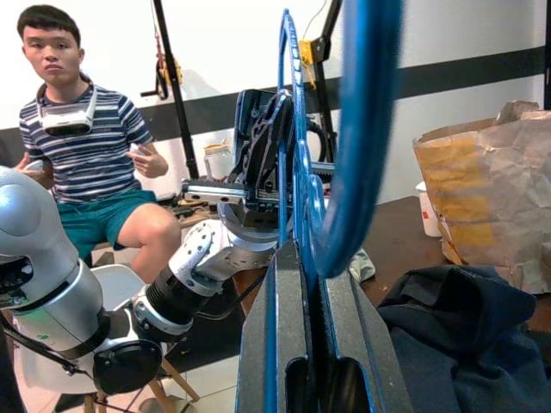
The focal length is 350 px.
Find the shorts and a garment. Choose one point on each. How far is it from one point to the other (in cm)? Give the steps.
Shorts: at (90, 223), depth: about 110.8 cm
Garment: at (92, 168), depth: about 109.7 cm
Offset in the image plane: about 17.6 cm
Depth offset = 110.8 - 109.7 = 1.1 cm
Straight-line distance = sqrt(offset in the image plane^2 + depth offset^2) = sqrt(17.6^2 + 1.1^2) = 17.6 cm
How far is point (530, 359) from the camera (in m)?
0.302
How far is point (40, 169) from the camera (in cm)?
110.4
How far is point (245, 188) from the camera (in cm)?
26.8
